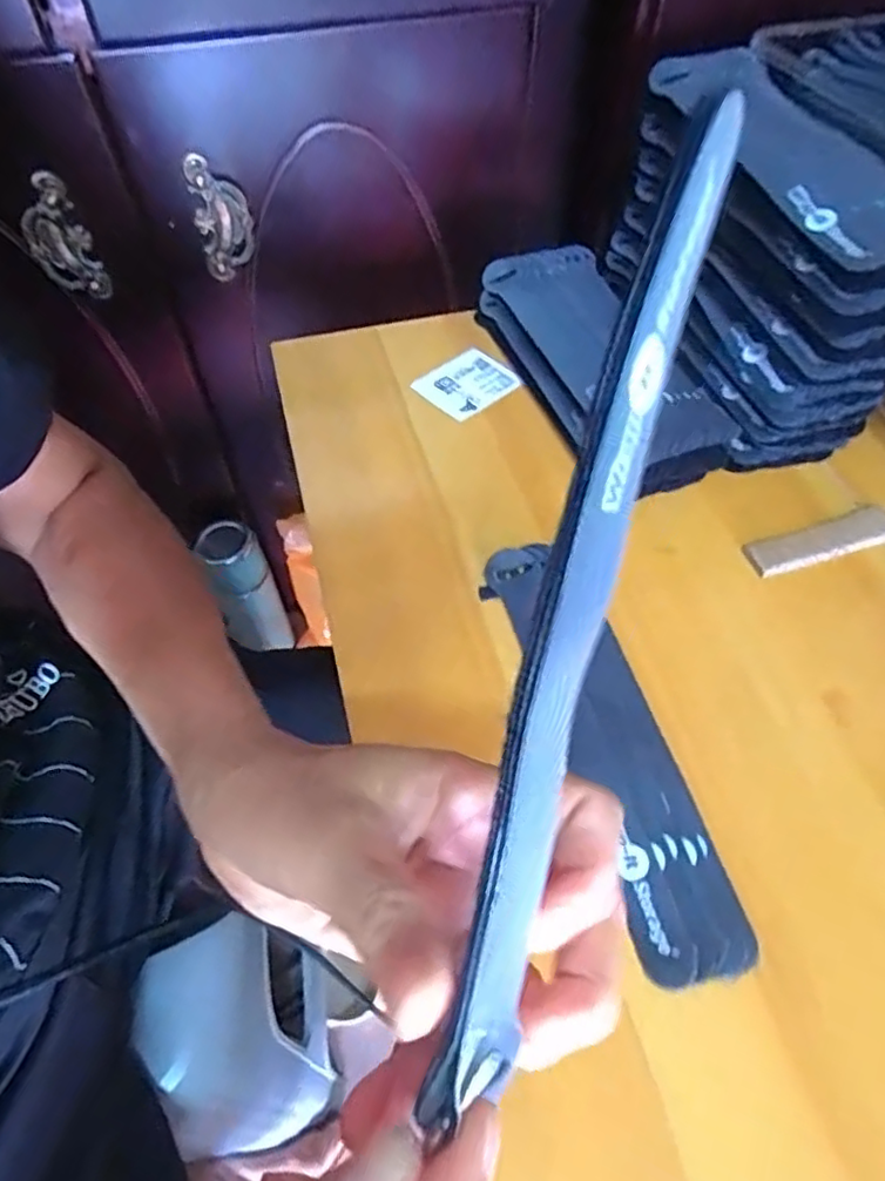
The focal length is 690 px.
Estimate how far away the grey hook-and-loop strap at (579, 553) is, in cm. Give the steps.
Edge pixels: (704, 98), (447, 1140)
Physical size ≈ 20.1 cm
Size in pixels = √((704 − 447)² + (1140 − 98)²) = 1073 px
Distance = focal length × physical size / size in pixels = 690 × 20.1 / 1073 = 12.9 cm
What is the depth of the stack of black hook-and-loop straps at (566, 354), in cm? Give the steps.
Edge pixels: (501, 259), (692, 483)
Physical size ≈ 18.0 cm
Size in pixels = √((692 − 501)² + (483 − 259)²) = 294 px
Distance = focal length × physical size / size in pixels = 690 × 18.0 / 294 = 42.2 cm
